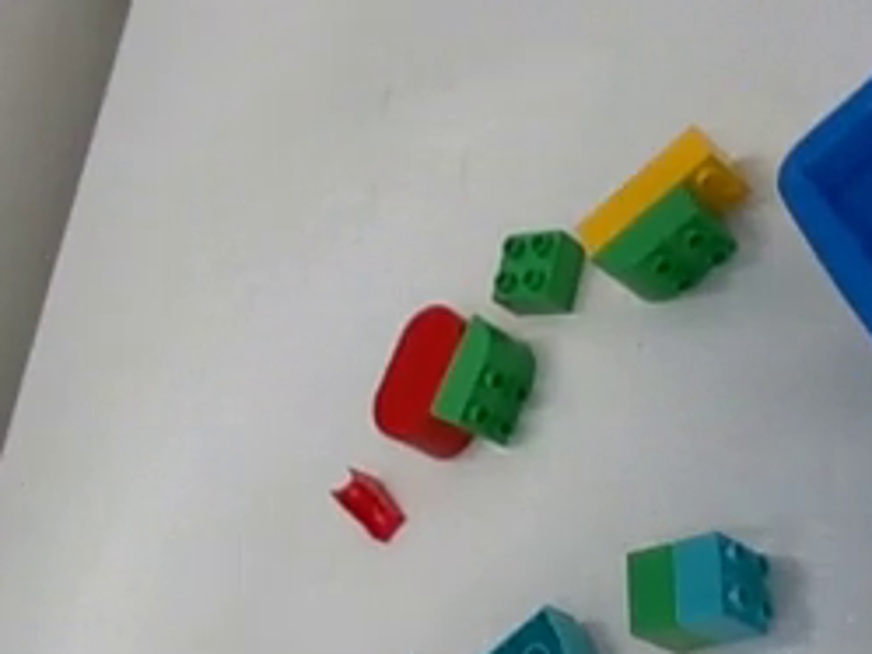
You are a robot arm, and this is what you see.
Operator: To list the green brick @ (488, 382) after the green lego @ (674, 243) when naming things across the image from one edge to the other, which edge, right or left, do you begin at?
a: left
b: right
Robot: b
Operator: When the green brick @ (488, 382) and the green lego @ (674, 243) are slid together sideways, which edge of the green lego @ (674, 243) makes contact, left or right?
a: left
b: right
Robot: a
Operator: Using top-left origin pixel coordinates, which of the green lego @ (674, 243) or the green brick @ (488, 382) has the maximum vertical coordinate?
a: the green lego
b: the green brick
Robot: b
